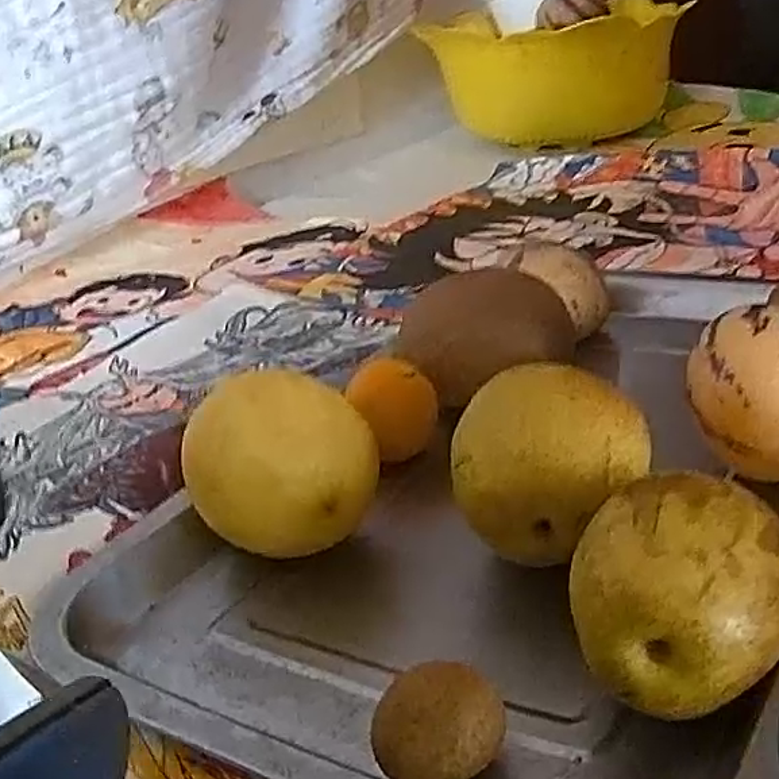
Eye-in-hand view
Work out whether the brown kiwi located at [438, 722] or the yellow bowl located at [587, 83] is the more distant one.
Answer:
Farther: the yellow bowl
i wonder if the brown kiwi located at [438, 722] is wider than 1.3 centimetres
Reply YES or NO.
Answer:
YES.
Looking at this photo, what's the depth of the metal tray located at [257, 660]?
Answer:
It's about 10 inches away.
